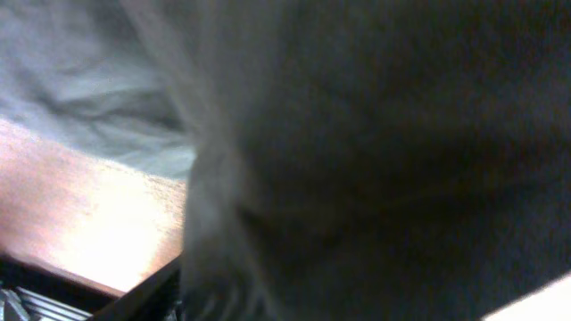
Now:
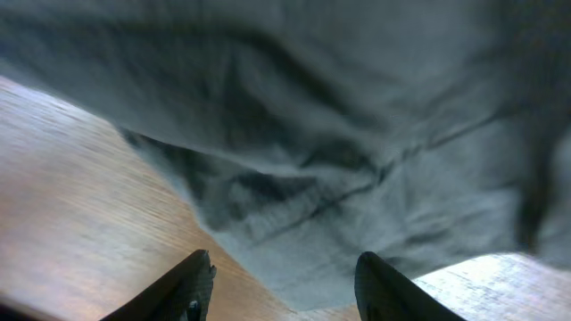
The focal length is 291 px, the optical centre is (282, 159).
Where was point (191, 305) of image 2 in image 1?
on the gripper
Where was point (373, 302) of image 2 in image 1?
on the gripper
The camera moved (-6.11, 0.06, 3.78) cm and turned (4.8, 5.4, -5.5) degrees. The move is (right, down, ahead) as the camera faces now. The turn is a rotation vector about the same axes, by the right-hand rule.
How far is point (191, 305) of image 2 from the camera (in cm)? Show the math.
In image 1: it moves with the camera, so can't triangulate
Depth by eye: about 8.0 cm
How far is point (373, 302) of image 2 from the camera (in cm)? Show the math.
In image 1: it moves with the camera, so can't triangulate
Depth by eye: about 8.2 cm
